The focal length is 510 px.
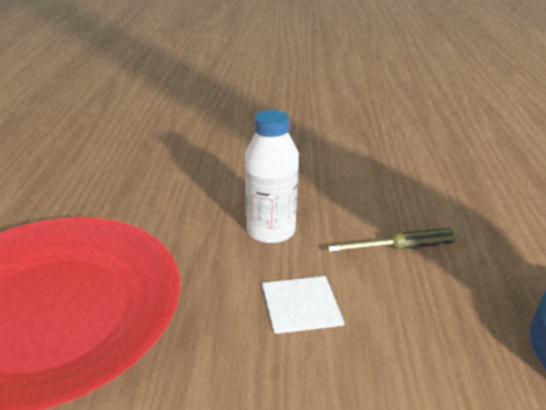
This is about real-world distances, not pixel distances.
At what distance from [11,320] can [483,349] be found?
1.230 ft

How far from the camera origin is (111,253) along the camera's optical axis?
1.547 ft

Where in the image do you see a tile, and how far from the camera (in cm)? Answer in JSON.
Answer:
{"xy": [302, 305], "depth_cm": 42.9}

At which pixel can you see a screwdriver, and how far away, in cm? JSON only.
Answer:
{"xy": [408, 240], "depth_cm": 49.0}

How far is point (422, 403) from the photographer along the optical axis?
0.355m

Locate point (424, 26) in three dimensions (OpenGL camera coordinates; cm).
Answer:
(32.7, 38.5, -115.4)

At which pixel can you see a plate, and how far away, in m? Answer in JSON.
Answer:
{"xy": [32, 317], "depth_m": 0.409}

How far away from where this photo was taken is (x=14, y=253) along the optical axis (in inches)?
18.37

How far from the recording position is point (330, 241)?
507 millimetres

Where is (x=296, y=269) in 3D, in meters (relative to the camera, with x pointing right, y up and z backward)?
(0.021, -0.060, -0.471)

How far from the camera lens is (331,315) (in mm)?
420

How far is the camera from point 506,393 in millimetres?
364

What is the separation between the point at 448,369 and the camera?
1.248 feet

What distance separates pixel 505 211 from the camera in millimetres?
555

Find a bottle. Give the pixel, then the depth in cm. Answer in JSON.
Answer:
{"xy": [271, 179], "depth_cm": 46.5}

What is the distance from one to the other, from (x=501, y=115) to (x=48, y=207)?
623mm
